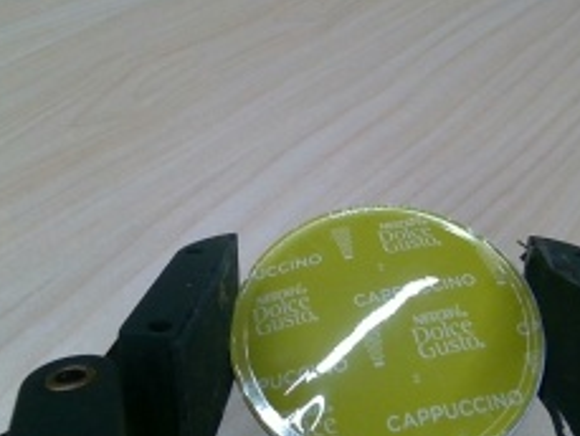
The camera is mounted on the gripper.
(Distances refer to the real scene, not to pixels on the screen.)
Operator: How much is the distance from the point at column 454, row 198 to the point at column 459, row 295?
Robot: I get 113 millimetres.
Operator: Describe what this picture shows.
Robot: A yellow-green Nescafé Dolce Gusto cappuccino capsule sits between two black gripper fingers above a pale wood-grain surface.
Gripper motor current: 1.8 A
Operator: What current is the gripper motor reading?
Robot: The gripper motor current reads 1.8 A.
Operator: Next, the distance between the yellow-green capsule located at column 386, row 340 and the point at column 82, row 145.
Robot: It's about 163 millimetres.
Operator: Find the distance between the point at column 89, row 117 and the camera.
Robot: The camera is 220 millimetres from the point at column 89, row 117.
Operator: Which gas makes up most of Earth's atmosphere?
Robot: Nitrogen
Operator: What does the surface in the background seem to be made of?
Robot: Wood or wood-look laminate
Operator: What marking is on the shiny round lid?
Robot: Repeated pale printed words and logos
